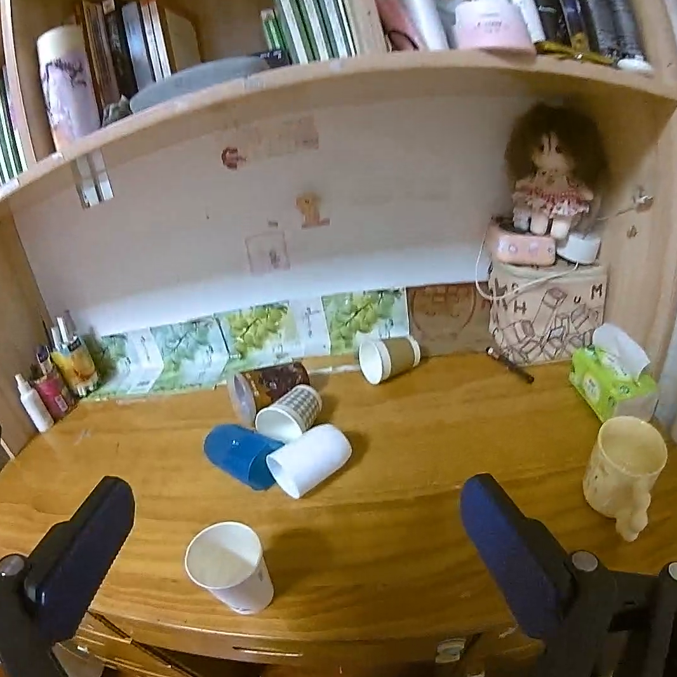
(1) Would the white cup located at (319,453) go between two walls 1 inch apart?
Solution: no
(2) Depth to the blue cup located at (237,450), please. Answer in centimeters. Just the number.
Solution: 47.6
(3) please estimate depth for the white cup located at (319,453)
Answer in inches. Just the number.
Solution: 18.0
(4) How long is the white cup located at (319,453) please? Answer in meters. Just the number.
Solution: 0.102
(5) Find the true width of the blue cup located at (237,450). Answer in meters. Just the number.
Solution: 0.063
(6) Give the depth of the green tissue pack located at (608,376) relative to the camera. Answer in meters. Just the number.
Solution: 0.412
